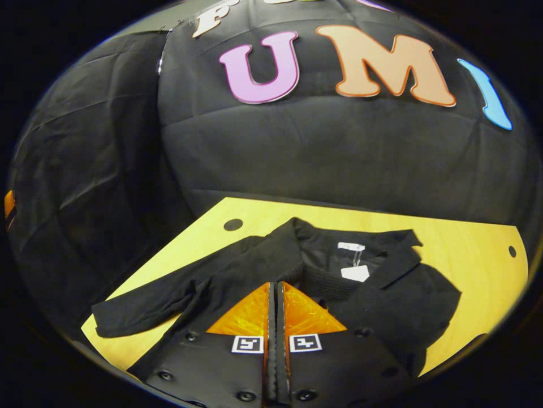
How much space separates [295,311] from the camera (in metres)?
0.091

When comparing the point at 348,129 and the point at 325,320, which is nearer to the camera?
the point at 325,320

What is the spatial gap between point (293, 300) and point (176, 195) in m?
0.968

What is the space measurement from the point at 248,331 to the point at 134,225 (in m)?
0.969

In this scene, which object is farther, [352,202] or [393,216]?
[352,202]

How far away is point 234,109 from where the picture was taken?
560mm

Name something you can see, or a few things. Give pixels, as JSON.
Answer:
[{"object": "yellow tabletop", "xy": [468, 238]}]

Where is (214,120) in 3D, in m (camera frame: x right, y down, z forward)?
(-0.212, -0.360, 0.618)

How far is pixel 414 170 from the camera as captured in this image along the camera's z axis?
39.7 centimetres

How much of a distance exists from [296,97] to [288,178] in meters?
0.301

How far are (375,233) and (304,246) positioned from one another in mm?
171

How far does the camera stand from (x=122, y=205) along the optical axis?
0.688 m

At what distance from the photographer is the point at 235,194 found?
0.753m

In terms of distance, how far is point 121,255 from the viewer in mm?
697

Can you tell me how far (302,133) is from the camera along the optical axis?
20.21 inches

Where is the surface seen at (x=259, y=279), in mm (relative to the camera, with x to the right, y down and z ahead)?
(-22, 152, 310)

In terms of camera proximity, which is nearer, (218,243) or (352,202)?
(218,243)

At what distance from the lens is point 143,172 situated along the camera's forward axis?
73.2 centimetres
